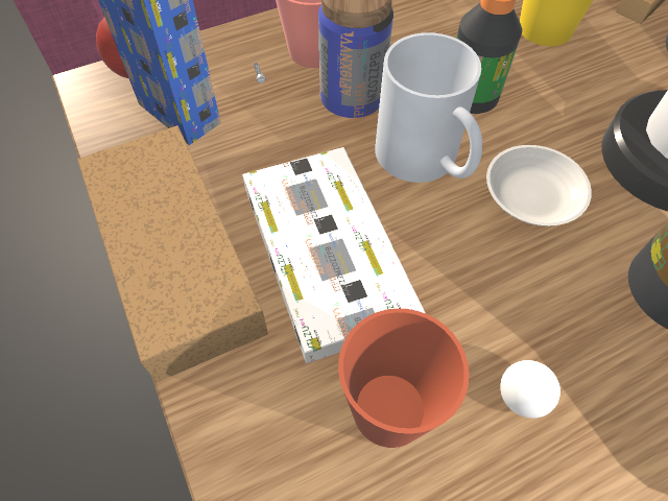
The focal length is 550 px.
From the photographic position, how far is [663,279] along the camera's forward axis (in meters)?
0.427

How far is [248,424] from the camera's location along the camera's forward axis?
0.408m

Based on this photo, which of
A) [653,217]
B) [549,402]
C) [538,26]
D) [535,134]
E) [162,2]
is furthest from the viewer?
[538,26]

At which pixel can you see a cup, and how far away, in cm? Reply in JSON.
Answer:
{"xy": [402, 375], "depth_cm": 42.0}

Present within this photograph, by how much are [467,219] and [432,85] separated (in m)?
0.132

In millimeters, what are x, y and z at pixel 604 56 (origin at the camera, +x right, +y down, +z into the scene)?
(303, -216, 625)

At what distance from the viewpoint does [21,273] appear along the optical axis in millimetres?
1495

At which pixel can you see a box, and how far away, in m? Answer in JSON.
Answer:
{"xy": [169, 254], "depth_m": 0.432}

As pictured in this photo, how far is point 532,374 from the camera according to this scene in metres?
0.389

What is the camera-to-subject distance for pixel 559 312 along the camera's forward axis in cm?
45.8

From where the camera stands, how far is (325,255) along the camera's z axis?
458 mm

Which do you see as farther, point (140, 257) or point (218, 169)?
point (218, 169)

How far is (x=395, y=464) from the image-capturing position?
39.4 centimetres

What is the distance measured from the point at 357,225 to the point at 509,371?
0.168m

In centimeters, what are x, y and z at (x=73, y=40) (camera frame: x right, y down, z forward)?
(-33.4, -26.9, 70.6)

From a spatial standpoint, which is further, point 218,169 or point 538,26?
point 538,26

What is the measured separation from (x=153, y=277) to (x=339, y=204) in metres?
0.168

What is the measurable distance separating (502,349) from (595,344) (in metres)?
0.074

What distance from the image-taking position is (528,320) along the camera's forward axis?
0.454m

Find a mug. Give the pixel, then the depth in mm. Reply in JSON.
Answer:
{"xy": [425, 120], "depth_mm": 460}
